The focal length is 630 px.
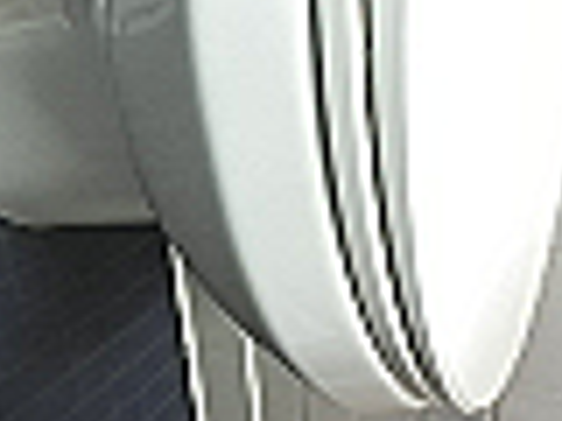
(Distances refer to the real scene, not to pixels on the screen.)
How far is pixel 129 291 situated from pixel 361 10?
630mm

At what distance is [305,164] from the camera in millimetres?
294

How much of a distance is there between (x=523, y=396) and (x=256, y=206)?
0.522 m

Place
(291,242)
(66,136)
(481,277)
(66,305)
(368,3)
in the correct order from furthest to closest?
(66,305), (66,136), (481,277), (291,242), (368,3)

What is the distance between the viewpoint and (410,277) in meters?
0.316

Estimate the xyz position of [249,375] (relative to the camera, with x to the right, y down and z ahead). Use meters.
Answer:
(-0.046, 0.239, 0.913)

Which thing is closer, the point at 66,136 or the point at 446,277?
the point at 446,277

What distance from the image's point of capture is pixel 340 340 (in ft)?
1.183

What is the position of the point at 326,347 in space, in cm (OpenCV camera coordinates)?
(2.5, 7.8, 36.8)

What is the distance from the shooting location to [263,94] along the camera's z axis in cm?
28.2

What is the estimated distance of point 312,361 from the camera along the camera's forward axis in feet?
1.260

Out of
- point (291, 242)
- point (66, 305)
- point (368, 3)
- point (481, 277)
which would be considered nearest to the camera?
point (368, 3)

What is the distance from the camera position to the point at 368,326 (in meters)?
0.356

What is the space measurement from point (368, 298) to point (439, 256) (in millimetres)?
39

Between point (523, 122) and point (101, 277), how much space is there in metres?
0.529

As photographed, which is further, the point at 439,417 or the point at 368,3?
the point at 439,417

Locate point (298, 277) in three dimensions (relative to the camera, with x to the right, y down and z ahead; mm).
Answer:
(8, 35, 332)

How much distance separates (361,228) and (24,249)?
1.565 ft

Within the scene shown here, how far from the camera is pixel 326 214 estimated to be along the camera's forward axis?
0.306m

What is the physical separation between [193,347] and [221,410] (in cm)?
10.9

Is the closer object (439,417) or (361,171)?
(361,171)

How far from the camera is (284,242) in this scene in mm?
319

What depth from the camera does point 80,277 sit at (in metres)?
0.738
